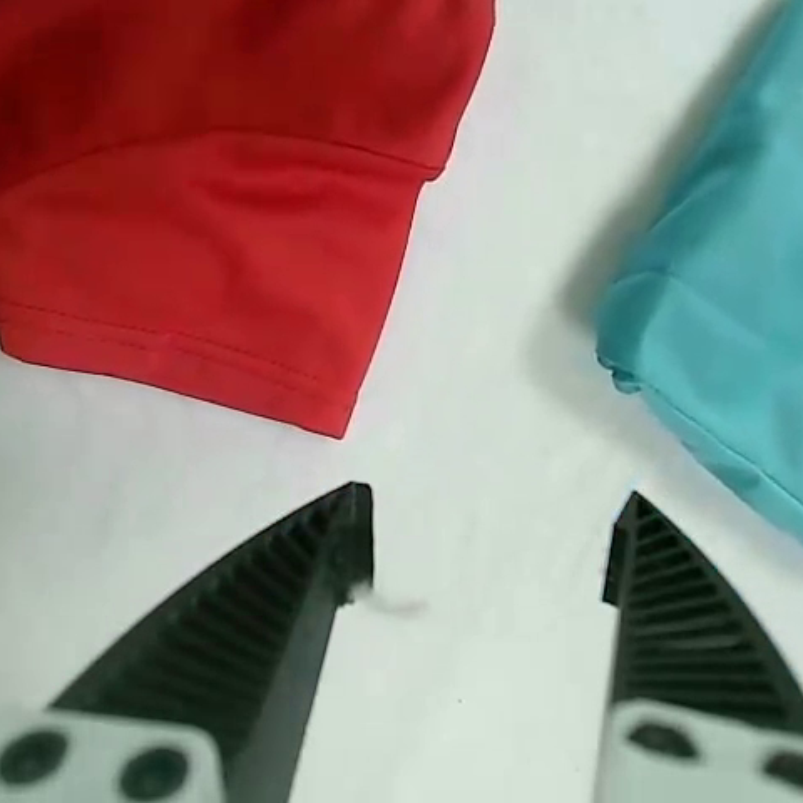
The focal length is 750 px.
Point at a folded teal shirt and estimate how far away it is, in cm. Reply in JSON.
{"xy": [800, 301], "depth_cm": 22.8}
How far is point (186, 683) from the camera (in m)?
0.087
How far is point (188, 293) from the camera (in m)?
0.226
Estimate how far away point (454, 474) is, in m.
0.252
